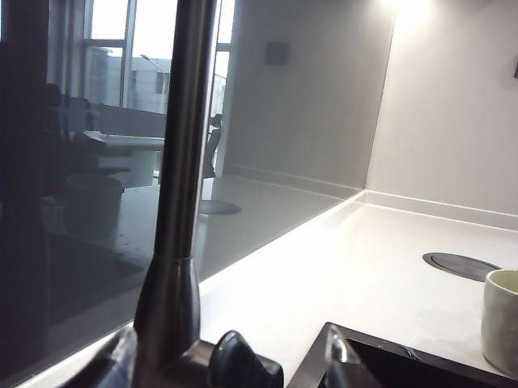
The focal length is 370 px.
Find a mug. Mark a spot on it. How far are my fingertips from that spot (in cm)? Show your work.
Where the fingertips would meet: at (229, 342), depth ≈ 9.5 cm
Mug: at (498, 329), depth ≈ 39.6 cm
Forward = object depth − fingertip depth = 39.6 − 9.5 = 30.1 cm
Right of the fingertips ≈ 26.0 cm
Down from the fingertips ≈ 10.7 cm
Total distance = √(forward² + right² + down²) = √(30.1² + 26.0² + 10.7²) = 41.2 cm
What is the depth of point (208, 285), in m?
0.42
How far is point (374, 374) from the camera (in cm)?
40.2
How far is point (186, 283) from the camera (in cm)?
21.1
